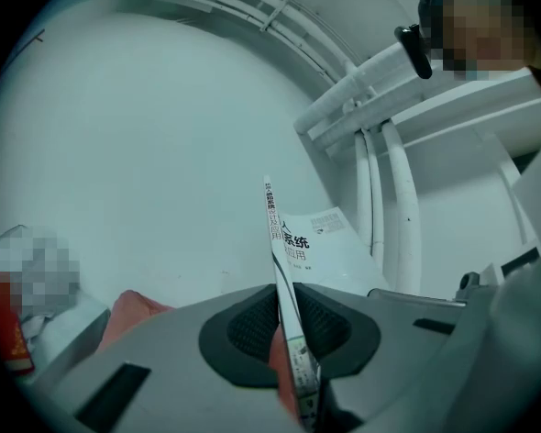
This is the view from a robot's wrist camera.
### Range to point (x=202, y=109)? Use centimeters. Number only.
55

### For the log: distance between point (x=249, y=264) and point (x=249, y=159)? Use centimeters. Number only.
49

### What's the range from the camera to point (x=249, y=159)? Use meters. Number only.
0.65

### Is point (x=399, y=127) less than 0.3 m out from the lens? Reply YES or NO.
NO

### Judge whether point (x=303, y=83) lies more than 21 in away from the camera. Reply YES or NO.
YES

